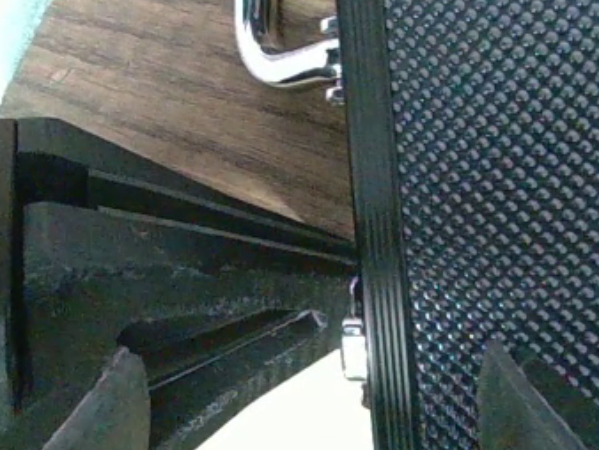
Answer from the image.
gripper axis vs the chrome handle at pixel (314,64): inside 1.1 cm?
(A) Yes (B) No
(B) No
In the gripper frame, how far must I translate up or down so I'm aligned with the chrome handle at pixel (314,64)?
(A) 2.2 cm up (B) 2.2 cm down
(A) 2.2 cm up
